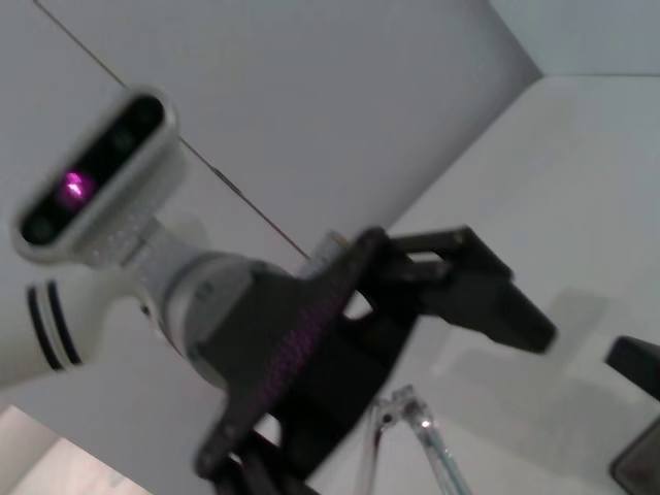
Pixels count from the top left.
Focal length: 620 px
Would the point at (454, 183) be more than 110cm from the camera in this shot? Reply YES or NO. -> NO
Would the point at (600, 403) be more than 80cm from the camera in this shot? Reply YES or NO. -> NO
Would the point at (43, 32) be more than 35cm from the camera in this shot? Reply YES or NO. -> YES
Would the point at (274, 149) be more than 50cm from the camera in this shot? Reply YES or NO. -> YES
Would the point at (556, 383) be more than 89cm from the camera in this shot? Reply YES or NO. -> NO
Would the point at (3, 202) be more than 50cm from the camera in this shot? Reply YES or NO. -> YES
